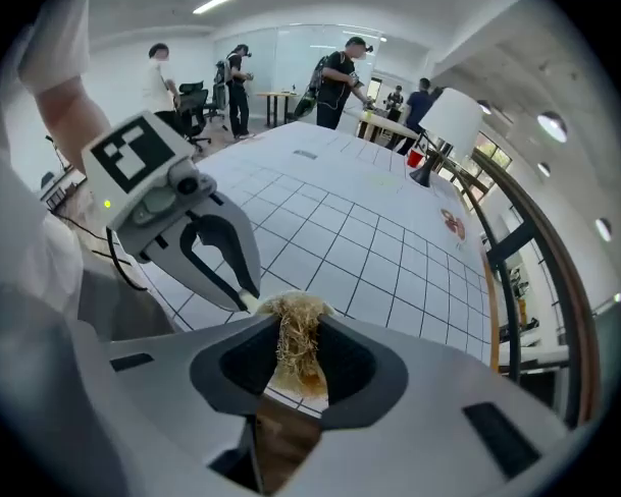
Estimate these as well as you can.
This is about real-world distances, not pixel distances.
Operator: how far away is point <432, 291> from point <256, 172>
Robot: 519 mm.
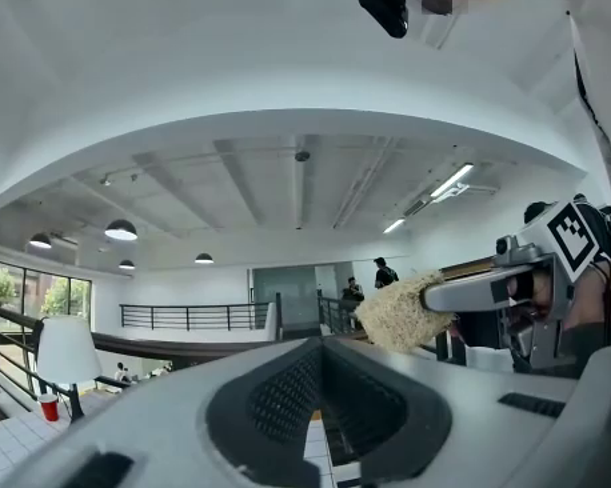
Operator: how far away is point <468, 204> from point <259, 83>
Robot: 5503 mm.
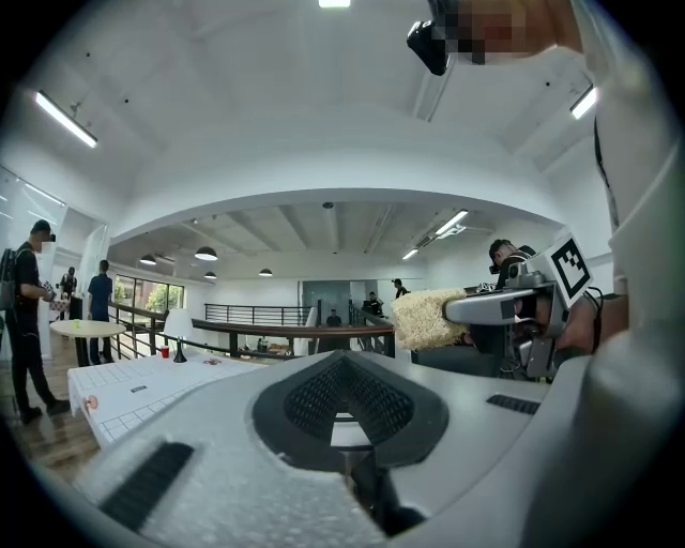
Operator: how far away is point <473, 204> from point <276, 252>
Robot: 6926 mm.
